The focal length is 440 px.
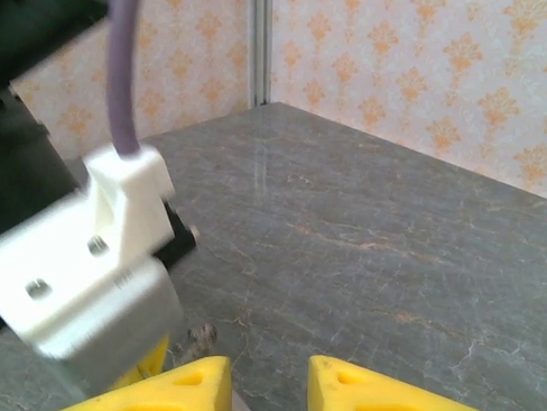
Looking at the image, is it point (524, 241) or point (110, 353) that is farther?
point (524, 241)

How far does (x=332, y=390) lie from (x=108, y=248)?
8.6cm

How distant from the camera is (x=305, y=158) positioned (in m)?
0.697

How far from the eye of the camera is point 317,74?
85.9 centimetres

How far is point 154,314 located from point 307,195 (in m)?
0.471

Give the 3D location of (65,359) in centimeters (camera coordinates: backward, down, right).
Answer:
(-11.4, 4.1, -5.5)

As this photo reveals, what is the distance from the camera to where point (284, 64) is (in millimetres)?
921

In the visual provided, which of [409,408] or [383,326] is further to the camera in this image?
[383,326]

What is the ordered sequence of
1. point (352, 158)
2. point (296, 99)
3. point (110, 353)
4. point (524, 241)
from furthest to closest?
1. point (296, 99)
2. point (352, 158)
3. point (524, 241)
4. point (110, 353)

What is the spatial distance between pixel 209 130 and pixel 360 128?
280mm

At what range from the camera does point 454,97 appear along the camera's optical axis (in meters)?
0.667

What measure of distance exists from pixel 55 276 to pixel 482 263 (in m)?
0.456

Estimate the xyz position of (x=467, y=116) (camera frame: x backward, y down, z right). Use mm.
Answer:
(-661, -134, 293)

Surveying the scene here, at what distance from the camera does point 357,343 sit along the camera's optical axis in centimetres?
37.7

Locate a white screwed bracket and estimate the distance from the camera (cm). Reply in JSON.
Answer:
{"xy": [74, 272], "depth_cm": 12.6}

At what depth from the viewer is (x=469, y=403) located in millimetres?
328

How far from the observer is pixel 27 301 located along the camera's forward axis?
120mm

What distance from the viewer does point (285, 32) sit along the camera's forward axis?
0.890 meters
